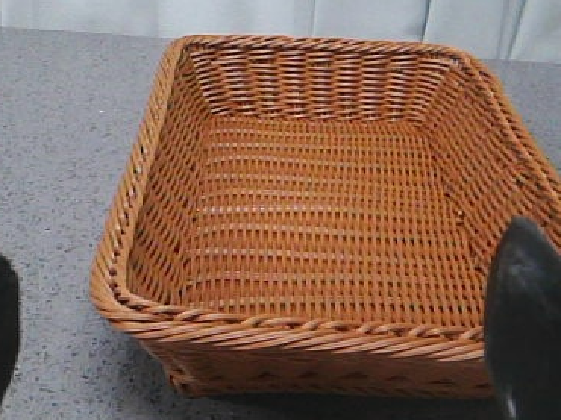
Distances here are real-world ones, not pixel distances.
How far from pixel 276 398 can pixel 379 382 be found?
0.05 metres

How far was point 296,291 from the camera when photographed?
1.349ft

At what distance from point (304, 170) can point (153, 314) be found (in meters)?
0.24

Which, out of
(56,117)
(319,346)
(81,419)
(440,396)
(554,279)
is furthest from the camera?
(56,117)

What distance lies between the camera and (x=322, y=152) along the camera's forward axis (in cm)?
55.0

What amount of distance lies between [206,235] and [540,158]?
0.669 ft

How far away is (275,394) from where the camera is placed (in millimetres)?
363

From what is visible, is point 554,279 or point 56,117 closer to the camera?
point 554,279

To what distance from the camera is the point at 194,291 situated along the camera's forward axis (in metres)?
0.40

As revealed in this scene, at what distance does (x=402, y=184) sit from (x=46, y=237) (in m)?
0.24

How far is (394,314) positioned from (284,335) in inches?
4.62

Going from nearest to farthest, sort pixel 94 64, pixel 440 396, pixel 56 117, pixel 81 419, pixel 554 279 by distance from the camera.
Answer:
pixel 554 279, pixel 81 419, pixel 440 396, pixel 56 117, pixel 94 64

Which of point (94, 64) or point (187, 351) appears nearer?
point (187, 351)

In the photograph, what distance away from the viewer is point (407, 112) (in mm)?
596

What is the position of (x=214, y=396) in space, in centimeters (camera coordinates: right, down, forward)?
(-3.1, 8.7, 36.0)

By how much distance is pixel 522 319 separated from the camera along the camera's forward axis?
0.10 m

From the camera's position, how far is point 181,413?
0.35m

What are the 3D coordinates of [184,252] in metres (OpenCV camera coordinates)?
(-0.055, 0.024, 0.428)

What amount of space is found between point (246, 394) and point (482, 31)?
20.86 inches

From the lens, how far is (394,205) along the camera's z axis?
0.49m

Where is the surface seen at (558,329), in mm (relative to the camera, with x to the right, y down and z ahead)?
(32, 14, 89)

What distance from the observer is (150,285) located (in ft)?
1.22

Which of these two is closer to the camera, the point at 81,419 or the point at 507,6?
the point at 81,419
